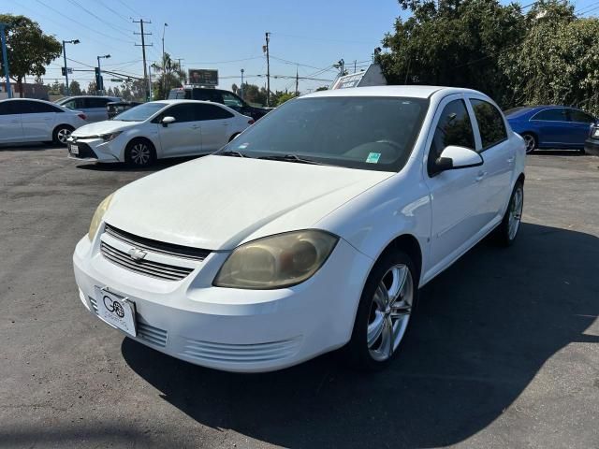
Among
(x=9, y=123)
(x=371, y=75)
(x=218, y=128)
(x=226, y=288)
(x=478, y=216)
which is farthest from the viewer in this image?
(x=371, y=75)

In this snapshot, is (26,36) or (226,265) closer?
(226,265)

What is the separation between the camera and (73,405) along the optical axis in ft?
8.45

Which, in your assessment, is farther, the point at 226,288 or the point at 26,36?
the point at 26,36

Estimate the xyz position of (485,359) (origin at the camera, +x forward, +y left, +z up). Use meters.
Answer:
(3.06, -1.15, -0.84)

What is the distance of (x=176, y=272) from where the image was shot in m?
2.35

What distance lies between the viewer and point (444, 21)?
25.2 m

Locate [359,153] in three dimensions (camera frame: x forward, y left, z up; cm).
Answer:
(329, -40, 47)

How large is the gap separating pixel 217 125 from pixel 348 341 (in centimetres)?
964

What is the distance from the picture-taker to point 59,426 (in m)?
2.42

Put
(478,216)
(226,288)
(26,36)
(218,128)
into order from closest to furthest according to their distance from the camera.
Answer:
(226,288), (478,216), (218,128), (26,36)

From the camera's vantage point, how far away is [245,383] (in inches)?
109

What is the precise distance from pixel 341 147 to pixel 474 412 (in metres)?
1.85

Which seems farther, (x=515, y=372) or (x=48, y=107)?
(x=48, y=107)

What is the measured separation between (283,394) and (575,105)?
1945 cm

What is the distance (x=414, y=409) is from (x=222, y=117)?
32.9ft

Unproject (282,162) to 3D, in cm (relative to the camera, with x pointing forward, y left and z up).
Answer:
(336, 12, 42)

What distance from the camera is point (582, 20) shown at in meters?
19.0

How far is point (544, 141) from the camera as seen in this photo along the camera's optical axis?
46.8ft

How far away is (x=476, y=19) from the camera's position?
24.1 m

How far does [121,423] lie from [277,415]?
2.54 feet

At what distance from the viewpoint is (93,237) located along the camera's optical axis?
2.87 metres

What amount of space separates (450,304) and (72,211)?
203 inches
